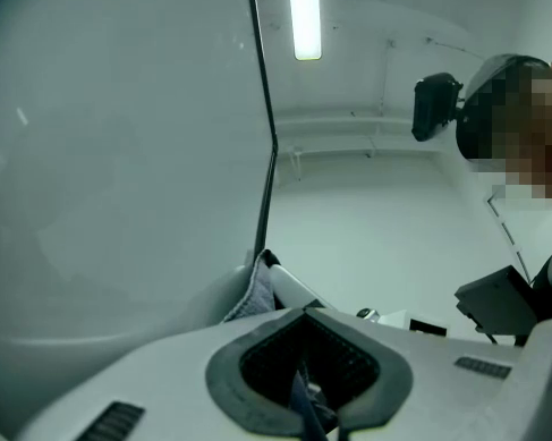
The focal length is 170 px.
in the picture how much farther away the spot at pixel x=299, y=125 is than the spot at pixel x=270, y=75
(in meters)
=> 0.30 m
what's the real distance the spot at pixel x=283, y=180 to the spot at pixel x=285, y=248
(in meters)
=> 0.82 m
How far is the spot at pixel x=429, y=188 from me, looking through this camera? (in meters)
=> 1.46 m
Estimate the distance that separates the spot at pixel x=270, y=75 and the spot at pixel x=429, y=188. (in meters)
=> 2.09 m
